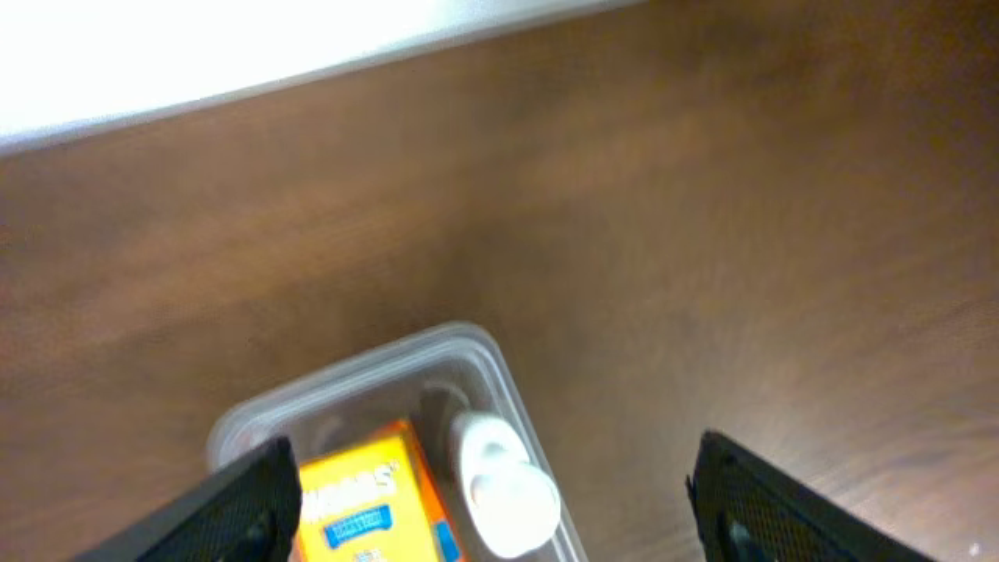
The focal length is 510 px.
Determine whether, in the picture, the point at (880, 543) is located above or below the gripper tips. Below
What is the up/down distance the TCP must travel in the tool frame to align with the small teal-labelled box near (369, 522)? Down: 123 millimetres
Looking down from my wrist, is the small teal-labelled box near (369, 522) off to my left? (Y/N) Y
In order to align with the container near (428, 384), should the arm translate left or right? Left
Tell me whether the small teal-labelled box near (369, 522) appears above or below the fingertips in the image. Below
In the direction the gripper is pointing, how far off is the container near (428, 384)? 192 millimetres
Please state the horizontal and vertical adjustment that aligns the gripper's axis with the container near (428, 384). Left: 48 millimetres, then down: 130 millimetres
